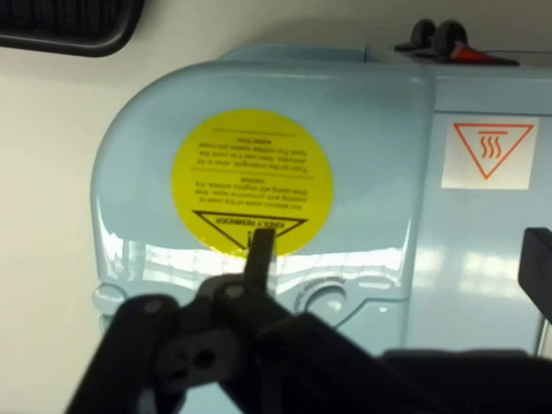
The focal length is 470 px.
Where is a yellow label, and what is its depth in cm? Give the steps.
Pixel: (251, 177)
Edges: (170, 186), (332, 178)
Size in the image = √((332 - 170)² + (186 - 178)²) = 162 px
Physical size ≈ 6.9 cm
Distance from the camera = focal length × physical size / size in the image = 470 × 6.9 / 162 = 20.0 cm
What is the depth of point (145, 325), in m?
0.10
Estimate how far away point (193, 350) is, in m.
0.11
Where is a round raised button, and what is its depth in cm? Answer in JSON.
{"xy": [326, 300], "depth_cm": 21.5}
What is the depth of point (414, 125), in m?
0.19
